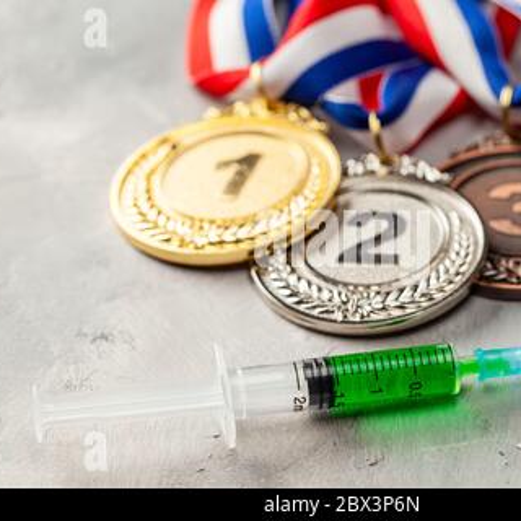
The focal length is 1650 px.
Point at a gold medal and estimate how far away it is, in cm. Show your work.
Pixel: (227, 184)
Edges: (116, 220), (334, 148)
Size in pixels = √((334 - 116)² + (220 - 148)²) = 230 px
Actual size ≈ 5.2 cm
Distance from the camera = focal length · actual size / size in pixels = 1650 · 5.2 / 230 = 37.3 cm
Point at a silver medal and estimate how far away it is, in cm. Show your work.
Pixel: (378, 253)
Edges: (272, 306), (471, 207)
Size in pixels = √((471 - 272)² + (306 - 207)²) = 222 px
Actual size ≈ 4.7 cm
Distance from the camera = focal length · actual size / size in pixels = 1650 · 4.7 / 222 = 34.9 cm
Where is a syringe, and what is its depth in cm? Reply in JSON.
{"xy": [313, 385], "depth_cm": 32.3}
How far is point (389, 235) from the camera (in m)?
0.358
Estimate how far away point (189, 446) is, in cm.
32.1
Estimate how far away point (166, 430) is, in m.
0.324
